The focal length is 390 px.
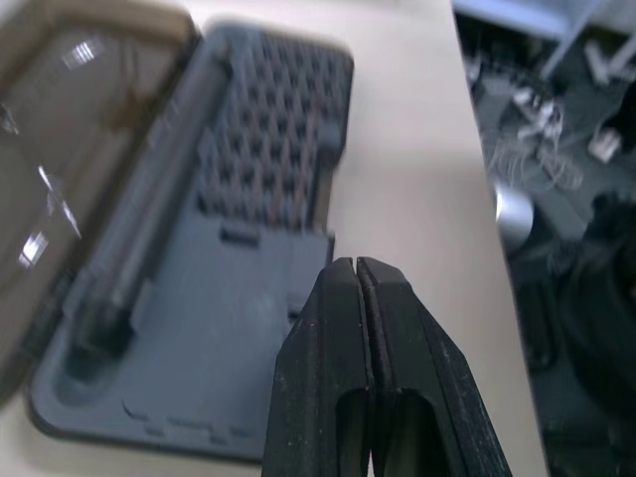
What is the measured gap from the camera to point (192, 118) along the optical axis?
0.556 ft

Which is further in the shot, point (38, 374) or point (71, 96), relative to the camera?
point (71, 96)

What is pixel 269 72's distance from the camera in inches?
7.74

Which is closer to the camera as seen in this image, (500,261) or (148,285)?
(148,285)

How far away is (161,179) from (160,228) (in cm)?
2.2

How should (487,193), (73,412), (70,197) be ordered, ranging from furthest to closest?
(487,193), (70,197), (73,412)

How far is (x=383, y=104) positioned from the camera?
0.22 metres

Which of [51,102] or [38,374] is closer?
[38,374]

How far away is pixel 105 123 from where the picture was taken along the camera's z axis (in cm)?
17.4

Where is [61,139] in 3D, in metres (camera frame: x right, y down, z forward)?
(-0.111, -0.043, 0.167)

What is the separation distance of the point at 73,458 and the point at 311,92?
0.570ft

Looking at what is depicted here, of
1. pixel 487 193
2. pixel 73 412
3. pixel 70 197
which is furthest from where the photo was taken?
pixel 487 193

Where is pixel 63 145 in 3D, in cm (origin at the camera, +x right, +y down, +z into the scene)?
(-10.9, -4.0, 16.5)

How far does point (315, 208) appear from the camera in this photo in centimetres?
16.4

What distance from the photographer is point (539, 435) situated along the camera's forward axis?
0.464 feet

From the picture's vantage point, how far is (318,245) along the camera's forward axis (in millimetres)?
152

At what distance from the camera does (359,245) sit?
16.7 centimetres

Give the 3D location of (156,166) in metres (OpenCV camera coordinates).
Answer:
(-0.063, -0.029, 0.152)

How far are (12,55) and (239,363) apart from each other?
189mm

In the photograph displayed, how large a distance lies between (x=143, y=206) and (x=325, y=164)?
8.0 cm

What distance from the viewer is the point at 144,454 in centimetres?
11.5

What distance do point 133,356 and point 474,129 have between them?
20.4cm

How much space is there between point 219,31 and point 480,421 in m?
0.22
